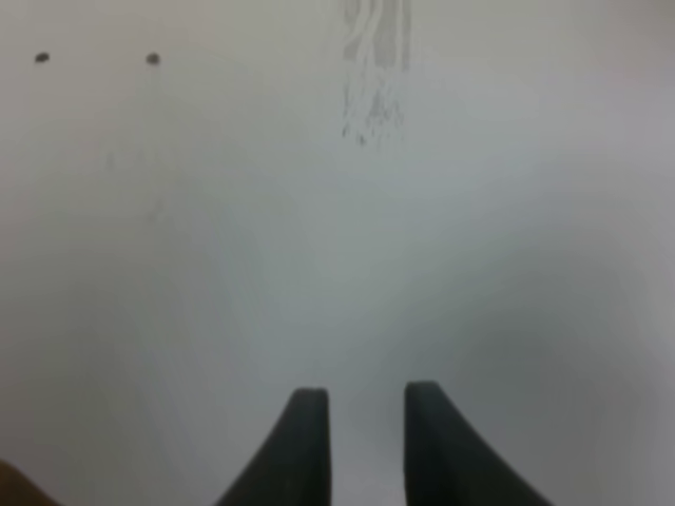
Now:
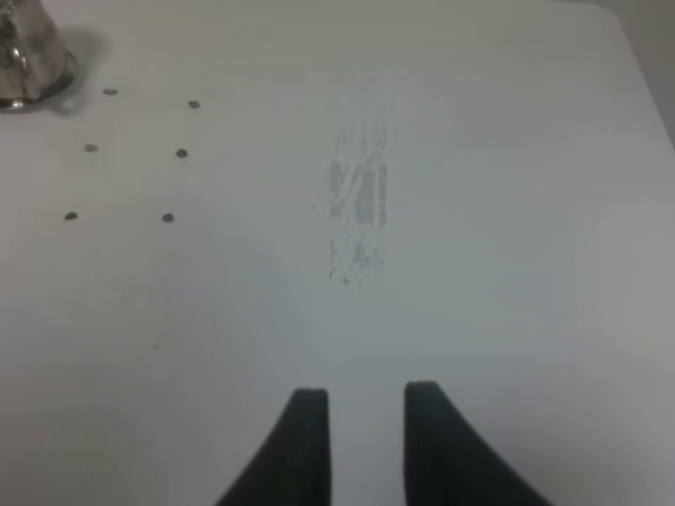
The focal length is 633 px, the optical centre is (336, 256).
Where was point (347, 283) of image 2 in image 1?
[363, 142]
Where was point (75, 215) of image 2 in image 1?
[47, 56]
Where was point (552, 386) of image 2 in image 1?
[590, 264]
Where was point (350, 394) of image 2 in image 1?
[364, 274]
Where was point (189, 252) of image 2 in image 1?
[179, 103]
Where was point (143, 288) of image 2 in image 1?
[130, 147]
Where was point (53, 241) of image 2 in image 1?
[23, 89]
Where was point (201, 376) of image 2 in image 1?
[201, 252]
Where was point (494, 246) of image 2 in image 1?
[537, 94]
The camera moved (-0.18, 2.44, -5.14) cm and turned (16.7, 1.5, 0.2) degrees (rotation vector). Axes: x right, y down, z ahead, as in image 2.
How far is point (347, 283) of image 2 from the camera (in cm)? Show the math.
In image 1: (363, 142)
Lens distortion: small
Corrected for the turn = (363, 142) rotated by (-16.7, -1.5, -0.2) degrees = (346, 328)
Shift in y = 328 − 283 = 45 px
Pixels from centre = 328 − 256 = 72 px
Depth = (focal length × move down − pixels from centre × move ahead) ÷ shift = (633 × 2.44 − 72 × (-5.14)) ÷ 45 = (1544.52 − (-370.08)) ÷ 45 = 1914.6 ÷ 45 = 42.5 cm
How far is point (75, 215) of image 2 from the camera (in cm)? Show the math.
In image 1: (47, 56)
Lens distortion: small
Corrected for the turn = (47, 56) rotated by (-16.7, -1.5, -0.2) degrees = (40, 247)
Shift in x = 40 − 75 = -35 px
Pixels from centre = 40 − 336 = -296 px
Depth = (focal length × move right − pixels from centre × move ahead) ÷ shift = (633 × (-0.18) − (-296) × (-5.14)) ÷ (-35) = (-113.94 − 1521.44) ÷ (-35) = -1635.38 ÷ (-35) = 46.7 cm
